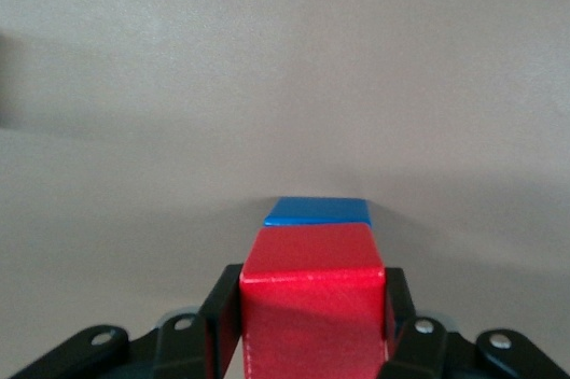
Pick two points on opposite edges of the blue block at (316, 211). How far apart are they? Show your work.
Real size ≈ 4.9 cm
Edges: (270, 211), (367, 211)
Apparent size = 367 - 270 = 97 px
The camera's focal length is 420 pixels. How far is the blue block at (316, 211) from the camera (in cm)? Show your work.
Depth = focal length × real size / apparent size = 420 × 4.9 / 97 = 21.2 cm
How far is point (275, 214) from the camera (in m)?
0.20
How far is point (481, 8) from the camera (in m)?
0.23
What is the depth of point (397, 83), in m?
0.23
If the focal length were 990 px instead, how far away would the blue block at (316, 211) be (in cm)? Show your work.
Depth = focal length × real size / apparent size = 990 × 4.9 / 97 = 50.0 cm
